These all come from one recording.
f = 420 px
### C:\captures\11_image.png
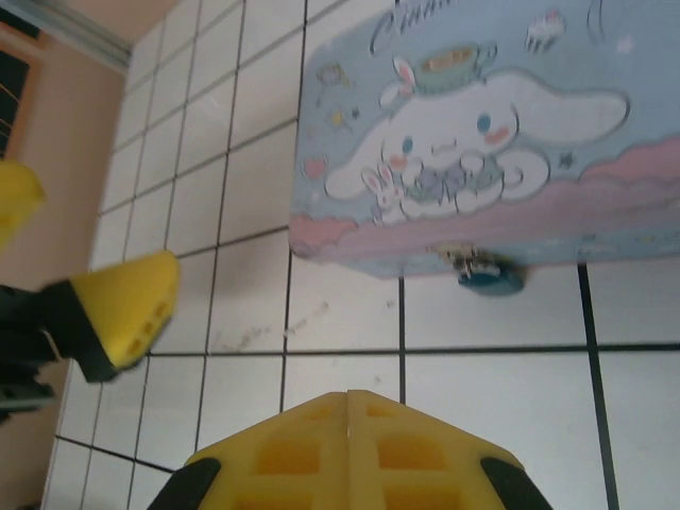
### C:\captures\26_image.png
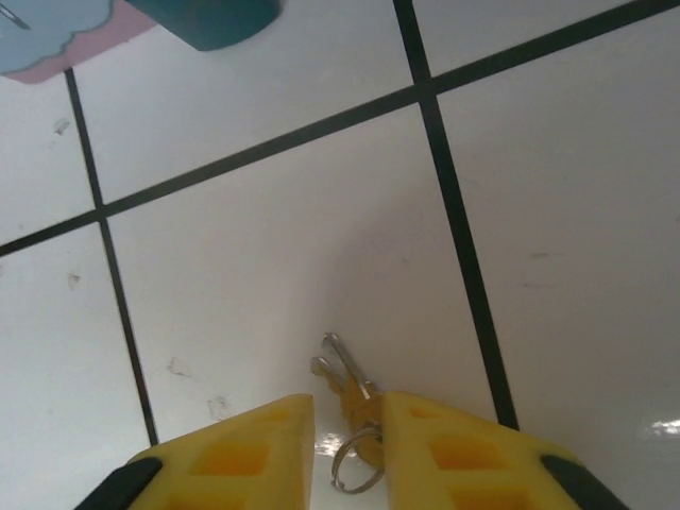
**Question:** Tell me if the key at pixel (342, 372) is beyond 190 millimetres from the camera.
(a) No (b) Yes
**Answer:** (a) No

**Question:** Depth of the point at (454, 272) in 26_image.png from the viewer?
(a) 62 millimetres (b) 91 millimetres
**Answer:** (b) 91 millimetres

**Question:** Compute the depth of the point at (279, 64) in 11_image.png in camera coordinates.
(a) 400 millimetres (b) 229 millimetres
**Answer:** (a) 400 millimetres

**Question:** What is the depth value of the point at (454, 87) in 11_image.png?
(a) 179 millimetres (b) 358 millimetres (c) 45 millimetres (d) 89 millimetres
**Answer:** (a) 179 millimetres

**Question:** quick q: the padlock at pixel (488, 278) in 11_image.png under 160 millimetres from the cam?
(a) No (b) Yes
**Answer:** (a) No

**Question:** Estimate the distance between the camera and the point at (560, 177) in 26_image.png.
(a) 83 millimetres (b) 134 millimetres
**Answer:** (a) 83 millimetres

